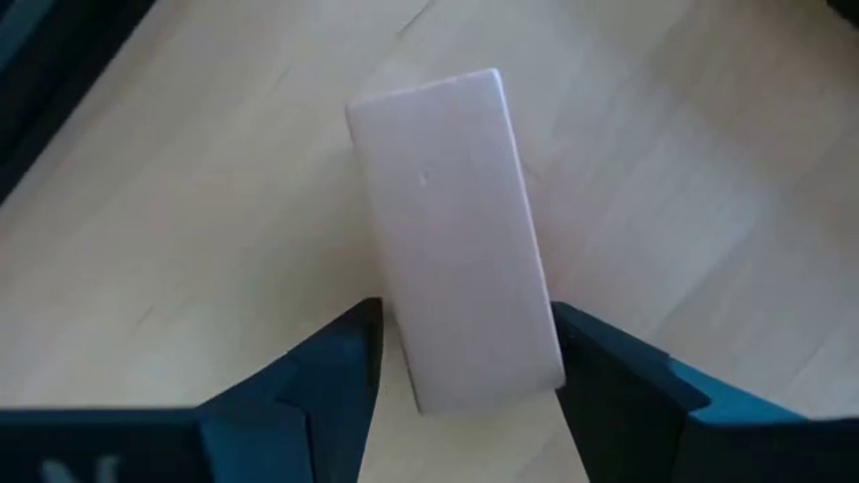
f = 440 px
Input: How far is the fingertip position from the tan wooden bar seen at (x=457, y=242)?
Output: It's 3.7cm.
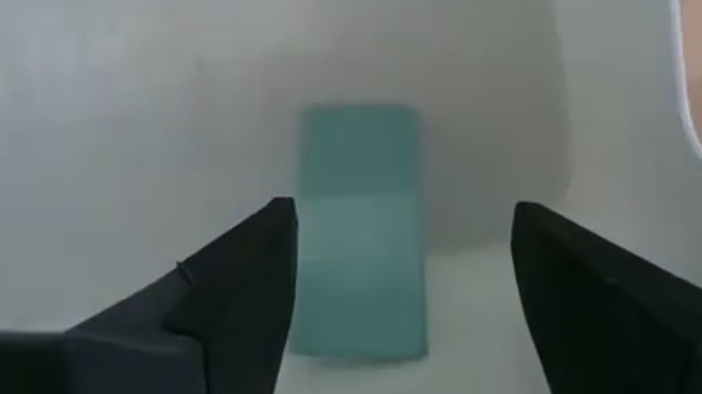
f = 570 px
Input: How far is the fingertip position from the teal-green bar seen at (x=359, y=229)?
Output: It's 4.3cm.
